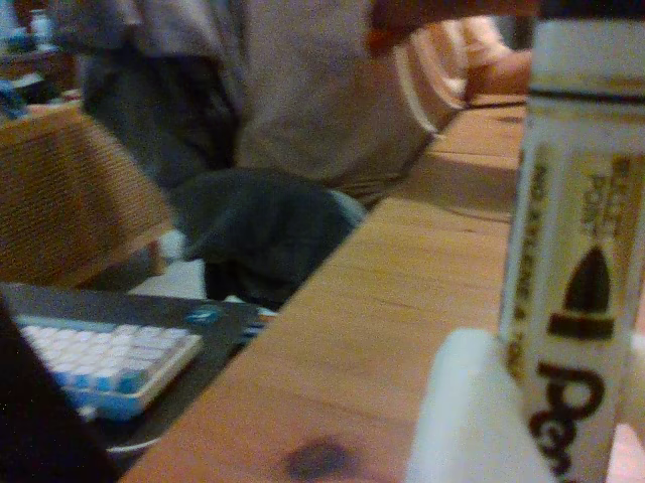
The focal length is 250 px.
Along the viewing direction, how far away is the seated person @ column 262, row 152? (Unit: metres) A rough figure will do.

0.35 m.

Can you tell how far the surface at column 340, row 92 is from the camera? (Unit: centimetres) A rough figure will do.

32 cm.

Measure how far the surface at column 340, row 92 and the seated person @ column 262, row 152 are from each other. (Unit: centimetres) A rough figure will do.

13 cm.

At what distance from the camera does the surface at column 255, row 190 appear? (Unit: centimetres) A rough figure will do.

32 cm.

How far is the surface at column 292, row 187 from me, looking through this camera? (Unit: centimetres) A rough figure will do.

32 cm.

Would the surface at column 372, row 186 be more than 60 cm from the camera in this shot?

No.

